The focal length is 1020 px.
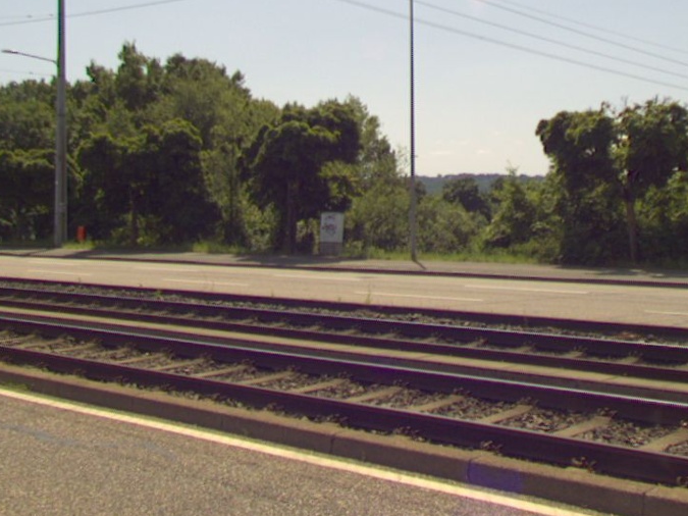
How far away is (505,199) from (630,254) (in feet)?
28.1

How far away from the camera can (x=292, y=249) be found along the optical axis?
117 ft

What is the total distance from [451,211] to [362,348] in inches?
1361

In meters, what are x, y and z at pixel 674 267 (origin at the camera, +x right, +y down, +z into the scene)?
(8.36, 0.23, 25.55)

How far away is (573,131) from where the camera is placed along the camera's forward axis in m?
27.4

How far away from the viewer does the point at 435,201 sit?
4386 centimetres

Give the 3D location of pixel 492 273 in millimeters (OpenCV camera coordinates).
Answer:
(3857, 394, 26225)

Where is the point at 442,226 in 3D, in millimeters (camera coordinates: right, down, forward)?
(4413, -1370, 44799)

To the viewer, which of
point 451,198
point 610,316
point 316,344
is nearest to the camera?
point 316,344

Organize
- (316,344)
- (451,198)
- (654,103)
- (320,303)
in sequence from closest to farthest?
1. (316,344)
2. (320,303)
3. (654,103)
4. (451,198)

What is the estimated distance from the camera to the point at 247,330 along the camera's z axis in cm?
1268

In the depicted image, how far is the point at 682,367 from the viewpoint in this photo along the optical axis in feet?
33.8

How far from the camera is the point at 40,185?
45.9 metres

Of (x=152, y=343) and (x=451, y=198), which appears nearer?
(x=152, y=343)

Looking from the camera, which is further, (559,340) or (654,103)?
(654,103)

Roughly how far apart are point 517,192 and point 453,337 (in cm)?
1916

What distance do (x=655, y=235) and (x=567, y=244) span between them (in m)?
2.36

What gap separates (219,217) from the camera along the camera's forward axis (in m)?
41.0

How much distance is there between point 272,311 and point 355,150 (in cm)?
1886

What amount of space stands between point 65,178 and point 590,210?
25899 mm

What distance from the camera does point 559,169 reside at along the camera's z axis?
29283 mm

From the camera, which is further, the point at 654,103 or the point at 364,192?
the point at 364,192

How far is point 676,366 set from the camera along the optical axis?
34.0ft
